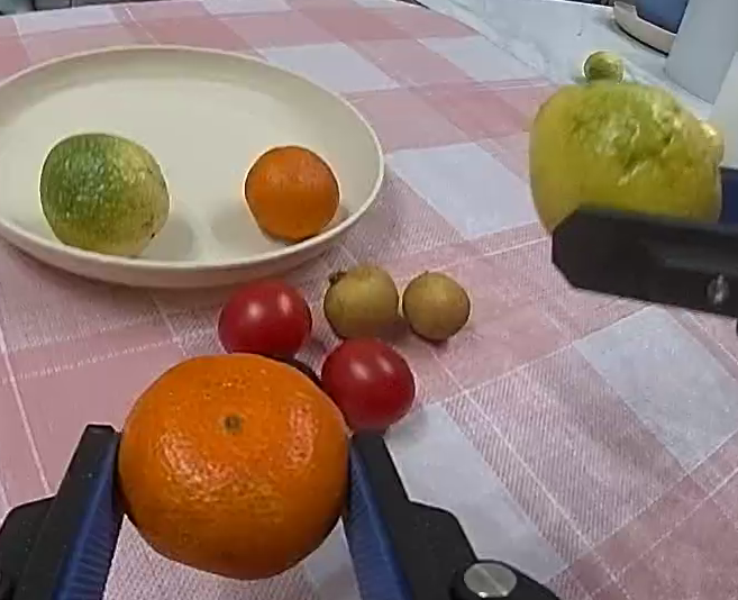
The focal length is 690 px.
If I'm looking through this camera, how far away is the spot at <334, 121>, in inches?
~13.4 in
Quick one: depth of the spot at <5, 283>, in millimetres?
~236 mm
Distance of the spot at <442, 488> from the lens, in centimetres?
~21.7 cm
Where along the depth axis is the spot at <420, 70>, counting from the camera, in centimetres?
~47.0 cm
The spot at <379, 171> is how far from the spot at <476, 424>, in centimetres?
~11.8 cm
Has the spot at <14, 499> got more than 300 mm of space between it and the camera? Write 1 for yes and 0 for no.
0
